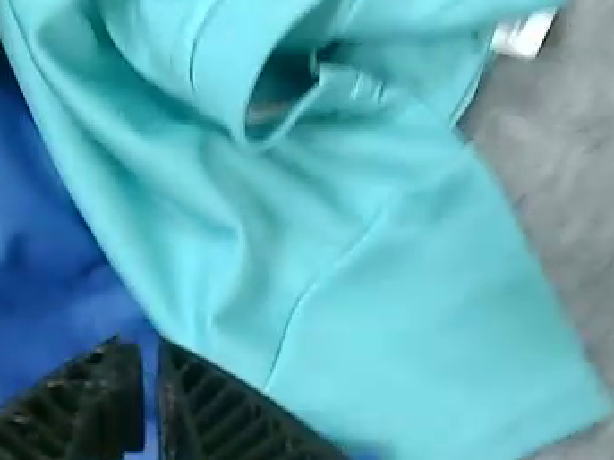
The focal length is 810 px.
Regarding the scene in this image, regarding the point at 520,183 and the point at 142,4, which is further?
the point at 520,183

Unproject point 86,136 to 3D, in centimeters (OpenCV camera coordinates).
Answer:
(-6.3, -2.7, 22.6)

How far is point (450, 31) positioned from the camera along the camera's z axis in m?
0.245

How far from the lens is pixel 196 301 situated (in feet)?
0.762

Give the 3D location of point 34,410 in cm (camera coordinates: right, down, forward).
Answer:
(-3.7, 2.5, 10.7)

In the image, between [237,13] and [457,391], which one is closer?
[237,13]

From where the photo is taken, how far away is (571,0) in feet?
0.933

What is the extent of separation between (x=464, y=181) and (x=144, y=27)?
10.7cm

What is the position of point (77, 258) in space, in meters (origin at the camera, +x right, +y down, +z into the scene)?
(-0.071, 0.009, 0.245)

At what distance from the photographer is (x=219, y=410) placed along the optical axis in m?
0.112

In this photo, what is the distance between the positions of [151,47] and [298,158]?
0.184 ft

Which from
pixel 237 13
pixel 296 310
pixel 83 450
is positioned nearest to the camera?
pixel 83 450

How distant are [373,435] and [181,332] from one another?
6.8 centimetres

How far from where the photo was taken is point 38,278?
243mm

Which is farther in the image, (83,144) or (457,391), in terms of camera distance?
(457,391)

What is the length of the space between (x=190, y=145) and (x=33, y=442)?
0.462 ft

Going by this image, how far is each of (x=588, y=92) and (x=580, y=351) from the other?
85 mm

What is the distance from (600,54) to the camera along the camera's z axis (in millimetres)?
285

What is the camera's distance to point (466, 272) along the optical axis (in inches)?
10.29

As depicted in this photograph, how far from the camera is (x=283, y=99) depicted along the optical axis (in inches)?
9.37

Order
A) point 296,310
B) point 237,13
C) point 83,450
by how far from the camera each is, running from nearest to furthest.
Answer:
point 83,450
point 237,13
point 296,310

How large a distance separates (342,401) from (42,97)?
0.414 feet

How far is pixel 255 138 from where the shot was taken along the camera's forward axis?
0.232m
